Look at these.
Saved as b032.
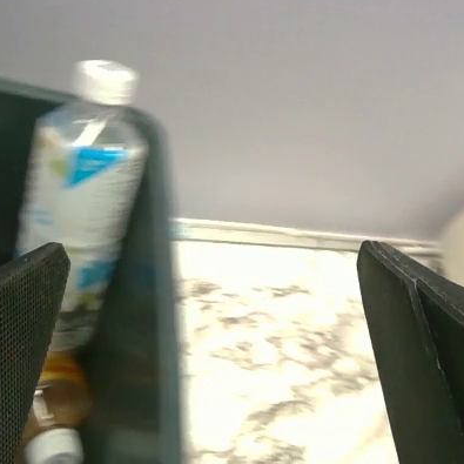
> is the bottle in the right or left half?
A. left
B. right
A
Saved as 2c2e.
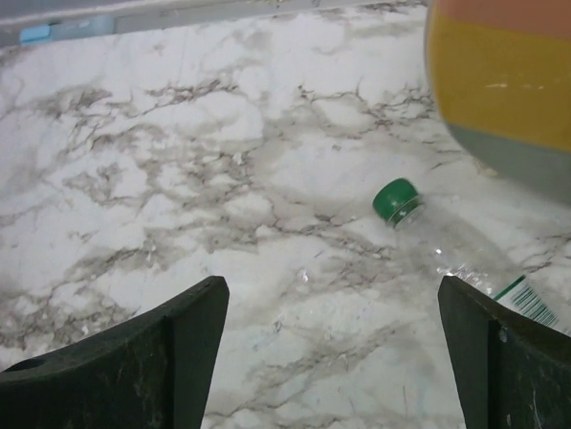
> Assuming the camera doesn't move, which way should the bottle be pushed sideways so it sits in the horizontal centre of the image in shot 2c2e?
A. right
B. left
B
